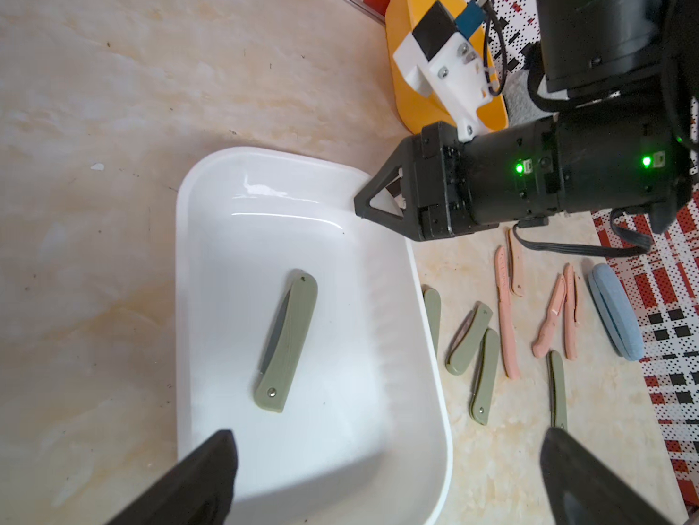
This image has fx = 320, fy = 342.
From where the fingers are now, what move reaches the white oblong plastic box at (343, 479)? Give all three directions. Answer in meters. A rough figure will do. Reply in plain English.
The arm brings its fingertips to the white oblong plastic box by translating the gripper 0.03 meters left, 0.16 meters down and 0.08 meters forward.
